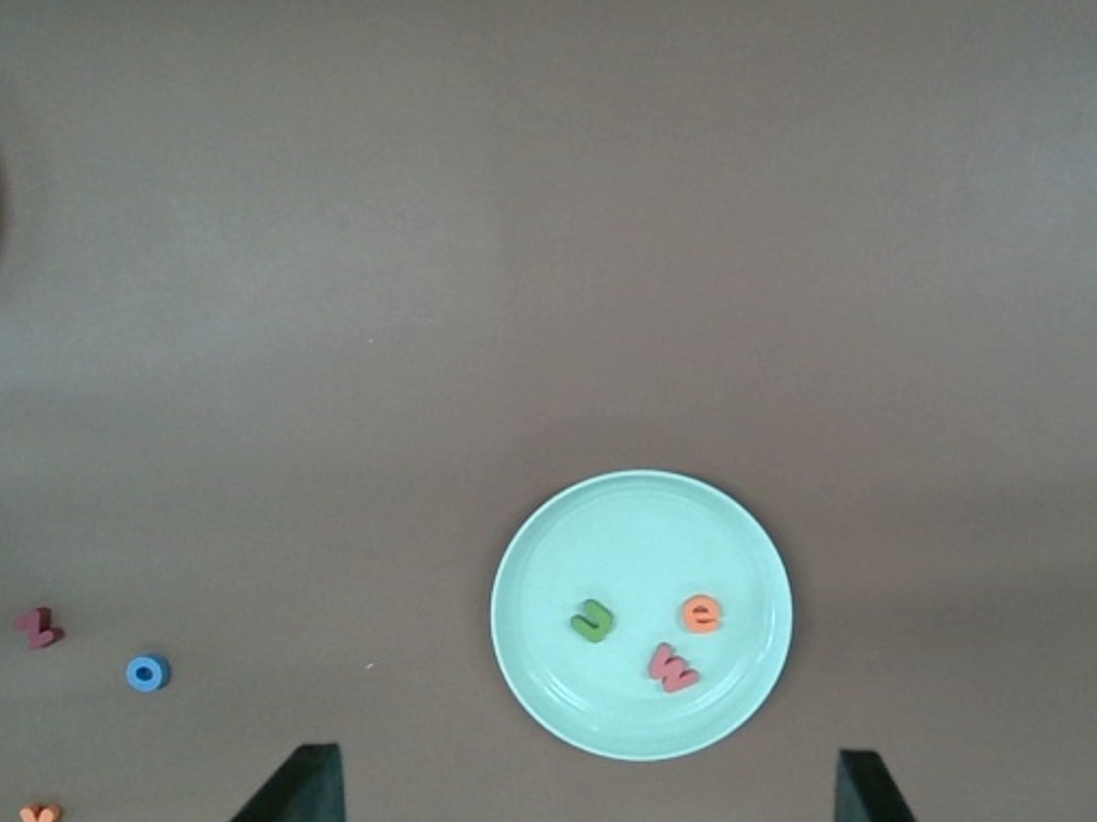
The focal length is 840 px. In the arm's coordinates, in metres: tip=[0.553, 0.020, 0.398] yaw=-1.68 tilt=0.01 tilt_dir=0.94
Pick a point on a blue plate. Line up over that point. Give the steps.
Blue plate: at (630, 541)
Where the gripper would land: (634, 489)
Error right in the image ≈ -0.003 m
Error up in the image ≈ -0.036 m
Image right, in the arm's axes = (cos(yaw), sin(yaw)) = (cos(-1.68), sin(-1.68)) = (-0.109, -0.994)
Image up, in the arm's axes = (-sin(yaw), cos(yaw)) = (0.994, -0.109)
Move = error right × image right + error up × image up = -0.003 × (-0.109, -0.994) + (-0.036) × (0.994, -0.109) = (-0.035, 0.007) m
New position = tip + move = (0.553, 0.020) + (-0.035, 0.007) = (0.518, 0.027) m
Distance to move = √((-0.035)² + 0.007²) = 0.036 m
Lined up to begin with (within 0.02 m)? 0.036 ≥ 0.02, so no
